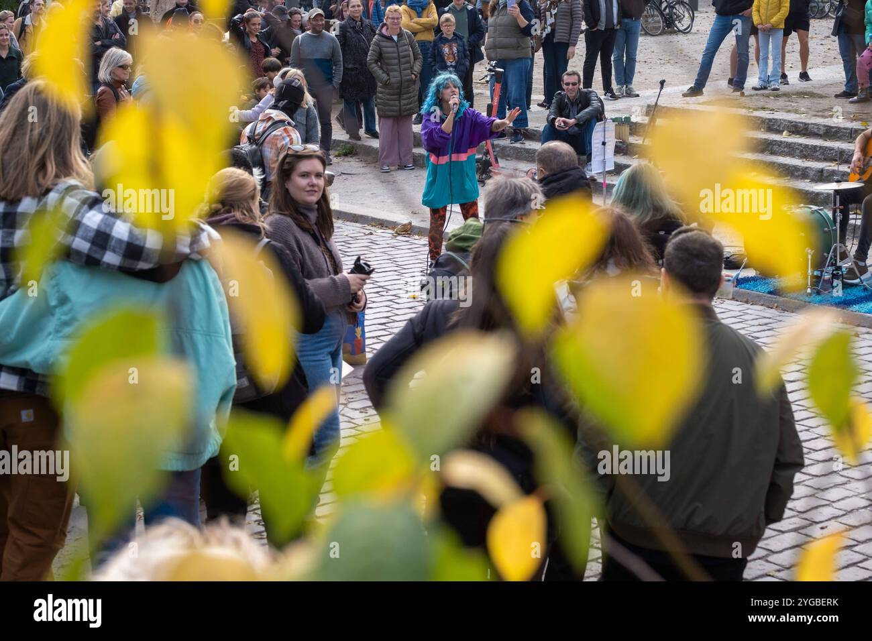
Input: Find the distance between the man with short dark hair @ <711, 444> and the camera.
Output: around 431.8 cm
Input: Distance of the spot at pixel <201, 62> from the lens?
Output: around 266.0 cm
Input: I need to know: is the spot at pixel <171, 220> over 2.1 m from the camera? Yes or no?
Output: yes
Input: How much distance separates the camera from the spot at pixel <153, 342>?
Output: around 275.7 cm
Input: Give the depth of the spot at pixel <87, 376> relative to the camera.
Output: around 270.3 cm
